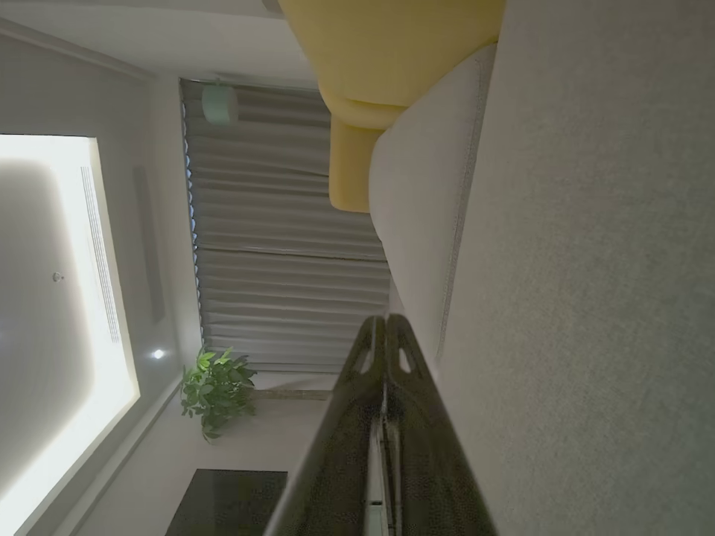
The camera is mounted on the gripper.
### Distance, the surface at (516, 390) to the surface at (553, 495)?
0.07 m

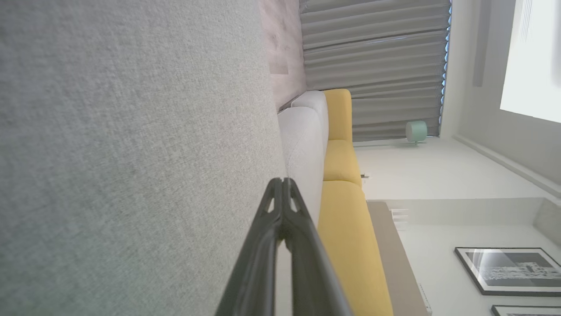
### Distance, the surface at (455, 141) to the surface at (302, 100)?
2.74 m

